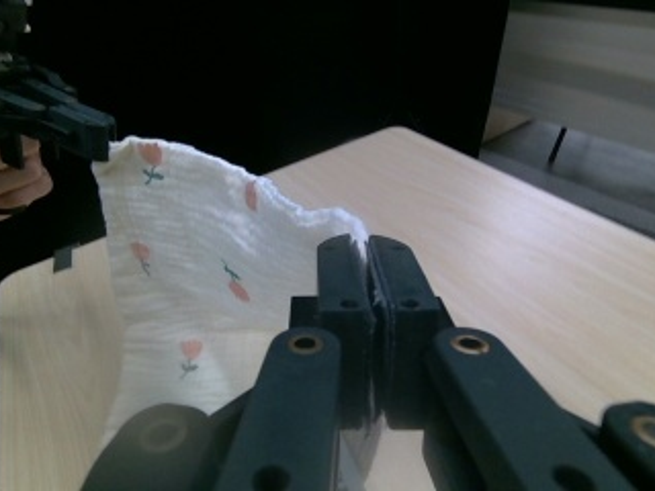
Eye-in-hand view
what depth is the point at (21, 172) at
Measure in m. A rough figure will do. Estimated at 0.31 meters.
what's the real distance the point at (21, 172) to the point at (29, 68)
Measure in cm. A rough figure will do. Around 7 centimeters, point to point.
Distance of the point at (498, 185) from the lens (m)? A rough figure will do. It's about 0.56 meters away.
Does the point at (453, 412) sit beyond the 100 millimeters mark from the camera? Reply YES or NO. NO.
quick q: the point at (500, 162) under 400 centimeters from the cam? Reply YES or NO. YES.
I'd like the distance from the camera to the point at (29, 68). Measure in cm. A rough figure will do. That's 30 centimeters.
